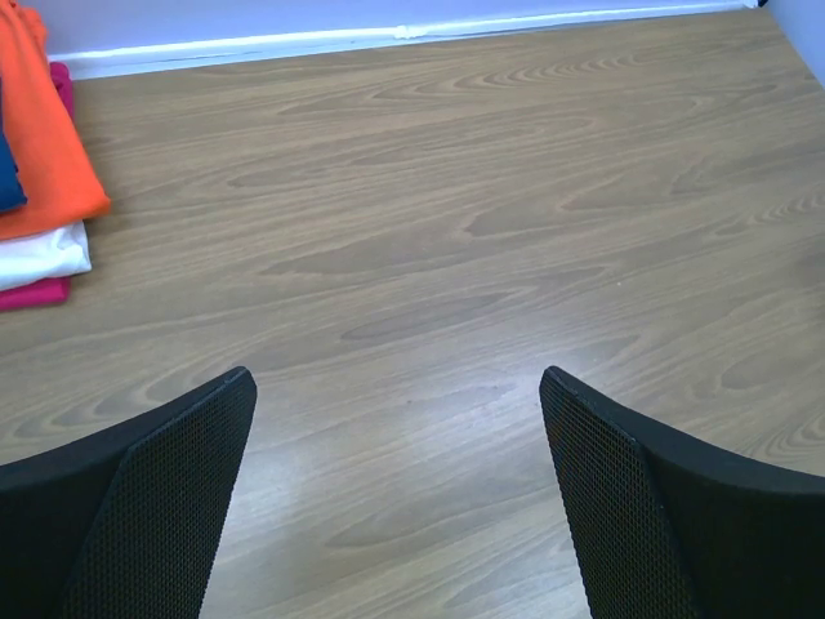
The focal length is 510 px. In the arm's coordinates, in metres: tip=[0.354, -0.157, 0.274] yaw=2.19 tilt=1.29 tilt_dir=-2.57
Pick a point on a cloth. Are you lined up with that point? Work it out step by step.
Cloth: pixel (61, 186)
Going straight down, the gripper lands at: (349, 475)
Error right in the picture ≈ -0.226 m
Error up in the picture ≈ 0.196 m
Picture right, in the arm's axes = (cos(yaw), sin(yaw)) = (cos(2.19), sin(2.19)) = (-0.580, 0.814)
Picture up, in the arm's axes = (-sin(yaw), cos(yaw)) = (-0.814, -0.580)
Move = error right · picture right + error up · picture up = -0.226 · (-0.580, 0.814) + 0.196 · (-0.814, -0.580) = (-0.028, -0.298) m
New position = tip + move = (0.354, -0.157) + (-0.028, -0.298) = (0.326, -0.455) m
Distance to move = √((-0.028)² + (-0.298)²) = 0.299 m
Lined up (within 0.02 m)? 0.299 ≥ 0.02, so no
